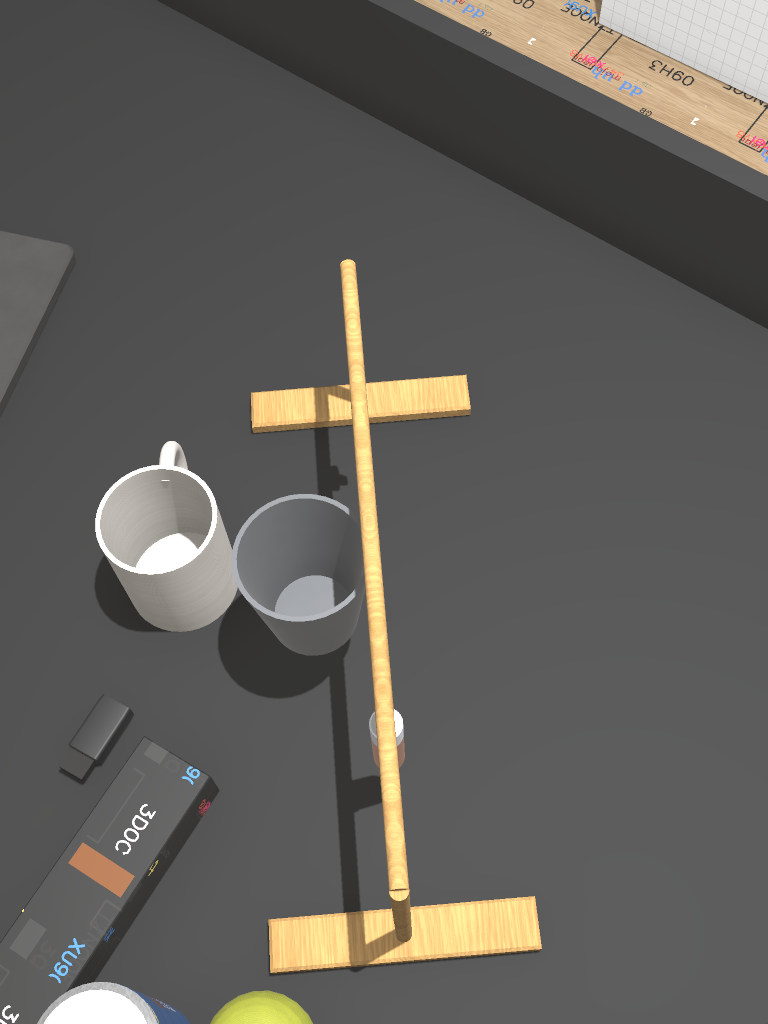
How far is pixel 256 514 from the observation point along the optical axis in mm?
698

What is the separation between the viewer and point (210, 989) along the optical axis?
703 millimetres

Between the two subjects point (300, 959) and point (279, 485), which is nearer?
point (300, 959)

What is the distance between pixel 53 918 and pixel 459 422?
0.431 metres

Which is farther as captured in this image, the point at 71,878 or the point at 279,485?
the point at 279,485

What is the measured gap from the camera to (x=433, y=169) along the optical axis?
0.984 meters

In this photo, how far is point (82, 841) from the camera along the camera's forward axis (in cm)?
70.8

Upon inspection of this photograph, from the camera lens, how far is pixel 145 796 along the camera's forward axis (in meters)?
0.719

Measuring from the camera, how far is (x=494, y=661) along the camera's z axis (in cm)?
78.9

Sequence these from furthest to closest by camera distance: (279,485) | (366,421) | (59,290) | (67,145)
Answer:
(67,145) > (59,290) > (279,485) > (366,421)

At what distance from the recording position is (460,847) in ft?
2.413

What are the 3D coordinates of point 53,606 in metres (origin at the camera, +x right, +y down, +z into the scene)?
(-0.227, 0.065, 0.817)

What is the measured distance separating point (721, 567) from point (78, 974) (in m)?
0.484

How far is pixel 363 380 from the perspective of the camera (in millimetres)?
691

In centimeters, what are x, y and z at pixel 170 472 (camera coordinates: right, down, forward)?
(-13.6, -2.5, 75.5)

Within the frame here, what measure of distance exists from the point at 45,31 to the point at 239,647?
0.626m

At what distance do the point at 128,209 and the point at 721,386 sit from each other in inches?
19.45

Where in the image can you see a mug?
[164, 536]
